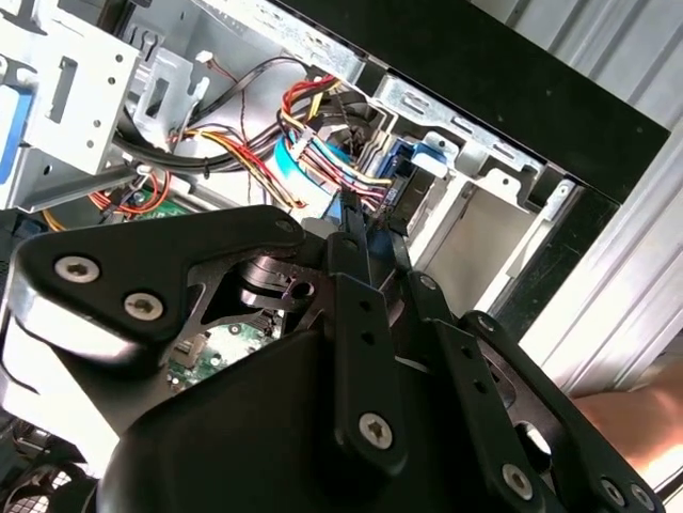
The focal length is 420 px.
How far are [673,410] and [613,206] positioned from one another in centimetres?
34.8

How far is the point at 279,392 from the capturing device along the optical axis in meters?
0.07

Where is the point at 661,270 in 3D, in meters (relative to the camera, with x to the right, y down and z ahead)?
(0.297, 0.015, 0.386)

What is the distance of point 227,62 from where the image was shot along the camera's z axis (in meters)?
0.33

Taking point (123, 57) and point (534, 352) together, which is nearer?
point (123, 57)

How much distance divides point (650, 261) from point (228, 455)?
17.44 inches

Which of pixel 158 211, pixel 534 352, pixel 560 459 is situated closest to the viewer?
pixel 560 459

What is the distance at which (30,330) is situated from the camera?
0.217 feet

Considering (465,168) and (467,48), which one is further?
(465,168)

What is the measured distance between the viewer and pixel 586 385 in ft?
1.39

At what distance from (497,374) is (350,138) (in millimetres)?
237

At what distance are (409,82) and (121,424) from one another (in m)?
0.16

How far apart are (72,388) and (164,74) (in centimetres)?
26.4

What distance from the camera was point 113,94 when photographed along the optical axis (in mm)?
184

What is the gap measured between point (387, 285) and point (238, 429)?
81mm

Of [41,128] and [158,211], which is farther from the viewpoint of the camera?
[158,211]

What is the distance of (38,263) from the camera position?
65mm

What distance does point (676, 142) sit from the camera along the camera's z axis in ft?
1.15

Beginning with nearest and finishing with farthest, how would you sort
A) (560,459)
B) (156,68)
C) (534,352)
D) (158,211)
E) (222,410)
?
(222,410), (560,459), (156,68), (158,211), (534,352)

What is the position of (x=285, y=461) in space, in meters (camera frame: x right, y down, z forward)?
(-0.008, 0.030, 0.061)

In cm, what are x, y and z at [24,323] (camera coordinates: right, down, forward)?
(-5.0, 1.1, 6.6)

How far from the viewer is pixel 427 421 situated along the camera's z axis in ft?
0.26

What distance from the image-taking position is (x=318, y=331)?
9.0 cm
